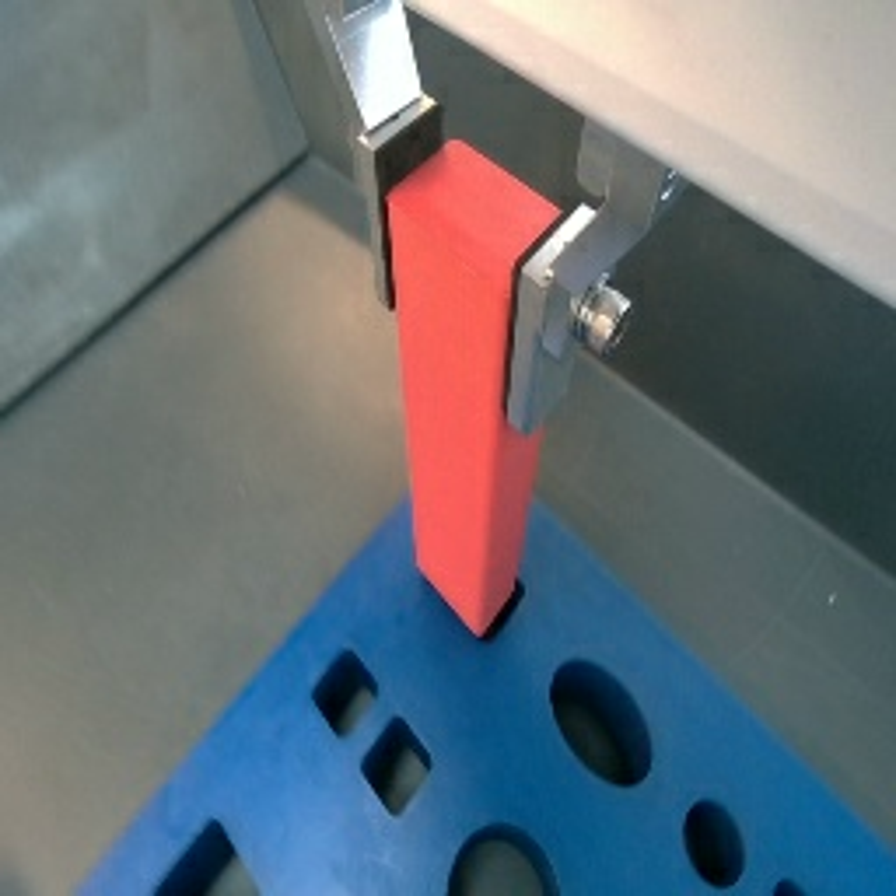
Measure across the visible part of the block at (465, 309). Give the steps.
Real size ≈ 14.0 cm
Edge pixels: (444, 597), (477, 154)
Apparent size = √((477 - 444)² + (597 - 154)²) = 444 px
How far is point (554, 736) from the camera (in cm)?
22.3
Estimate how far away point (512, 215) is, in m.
0.121
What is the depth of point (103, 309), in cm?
40.1
